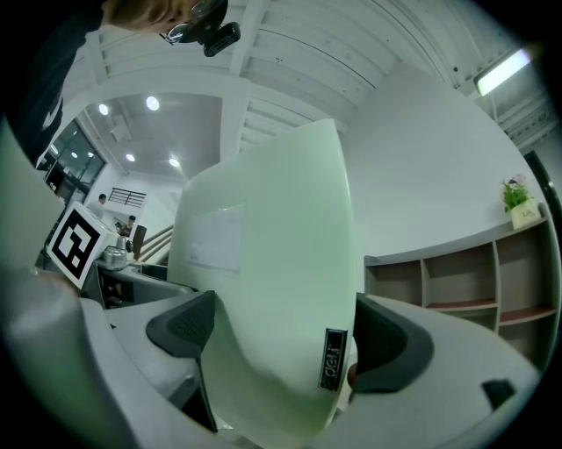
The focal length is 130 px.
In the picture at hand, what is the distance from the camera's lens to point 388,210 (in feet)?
2.50

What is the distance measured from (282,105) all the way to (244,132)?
68.8cm

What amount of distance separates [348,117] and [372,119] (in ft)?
1.60

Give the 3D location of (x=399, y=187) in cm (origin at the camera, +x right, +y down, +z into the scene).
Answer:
(78.9, -24.5, 70.2)

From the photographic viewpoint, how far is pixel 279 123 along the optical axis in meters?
1.54

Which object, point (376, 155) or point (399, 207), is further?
point (376, 155)

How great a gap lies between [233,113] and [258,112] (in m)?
0.36

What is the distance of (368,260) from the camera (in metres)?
0.73

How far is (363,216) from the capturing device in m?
0.95

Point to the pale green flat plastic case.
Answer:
(272,262)

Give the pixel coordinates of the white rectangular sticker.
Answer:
[216,238]

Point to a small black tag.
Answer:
[332,359]

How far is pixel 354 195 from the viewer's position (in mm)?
1099

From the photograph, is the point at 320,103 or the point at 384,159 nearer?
the point at 384,159

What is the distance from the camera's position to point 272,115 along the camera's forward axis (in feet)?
4.76

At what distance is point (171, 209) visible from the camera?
295.4 cm

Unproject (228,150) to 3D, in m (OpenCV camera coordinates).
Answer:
(-0.776, -1.082, 1.738)

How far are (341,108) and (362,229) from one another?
4.881 feet

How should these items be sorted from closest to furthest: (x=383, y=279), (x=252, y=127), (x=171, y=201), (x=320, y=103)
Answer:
1. (x=383, y=279)
2. (x=320, y=103)
3. (x=252, y=127)
4. (x=171, y=201)

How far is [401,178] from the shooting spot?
2.253ft
